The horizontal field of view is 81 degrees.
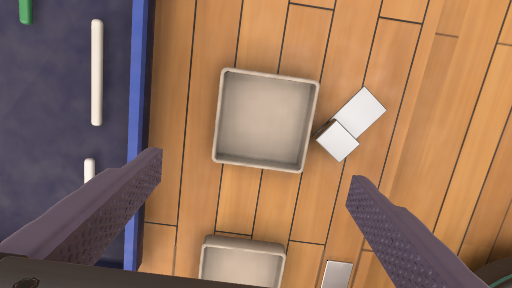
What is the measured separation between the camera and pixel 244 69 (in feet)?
1.32

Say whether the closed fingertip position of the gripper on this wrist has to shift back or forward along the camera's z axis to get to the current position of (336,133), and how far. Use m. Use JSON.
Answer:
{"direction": "forward", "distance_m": 0.205}

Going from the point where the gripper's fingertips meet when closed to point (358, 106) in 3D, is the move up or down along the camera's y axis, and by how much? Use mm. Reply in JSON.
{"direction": "up", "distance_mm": 76}

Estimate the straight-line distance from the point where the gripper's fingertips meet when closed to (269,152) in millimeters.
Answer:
236

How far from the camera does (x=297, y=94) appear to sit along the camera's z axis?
0.42 metres

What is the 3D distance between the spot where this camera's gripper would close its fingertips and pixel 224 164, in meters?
0.25

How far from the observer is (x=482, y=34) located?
0.46m

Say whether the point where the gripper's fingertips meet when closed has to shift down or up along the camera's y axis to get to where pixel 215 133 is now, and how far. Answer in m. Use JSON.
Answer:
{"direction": "up", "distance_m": 0.037}

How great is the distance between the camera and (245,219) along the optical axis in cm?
47.5

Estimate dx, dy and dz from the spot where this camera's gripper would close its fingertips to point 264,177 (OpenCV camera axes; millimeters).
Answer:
(13, 28, 250)

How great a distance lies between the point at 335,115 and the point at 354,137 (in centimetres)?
4.1

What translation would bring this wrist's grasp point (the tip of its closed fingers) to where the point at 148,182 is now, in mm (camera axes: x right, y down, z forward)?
(-63, -1, -30)

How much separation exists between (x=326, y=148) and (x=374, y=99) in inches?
3.83

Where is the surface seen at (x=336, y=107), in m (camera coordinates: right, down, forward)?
(0.115, -0.052, 0.429)

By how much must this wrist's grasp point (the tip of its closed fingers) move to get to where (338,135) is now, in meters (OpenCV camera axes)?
(0.113, -0.035, 0.206)

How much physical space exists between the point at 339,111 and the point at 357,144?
53 millimetres

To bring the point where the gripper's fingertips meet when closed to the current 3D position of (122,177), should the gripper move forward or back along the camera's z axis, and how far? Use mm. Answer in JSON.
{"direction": "back", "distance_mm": 60}

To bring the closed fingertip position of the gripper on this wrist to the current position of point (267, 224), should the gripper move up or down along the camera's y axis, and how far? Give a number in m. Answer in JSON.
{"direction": "down", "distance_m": 0.104}

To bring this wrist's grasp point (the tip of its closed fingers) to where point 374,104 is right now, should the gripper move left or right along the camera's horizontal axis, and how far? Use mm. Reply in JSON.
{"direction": "right", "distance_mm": 167}

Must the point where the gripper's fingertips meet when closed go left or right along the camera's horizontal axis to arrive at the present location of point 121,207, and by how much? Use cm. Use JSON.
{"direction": "left", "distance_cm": 6.4}
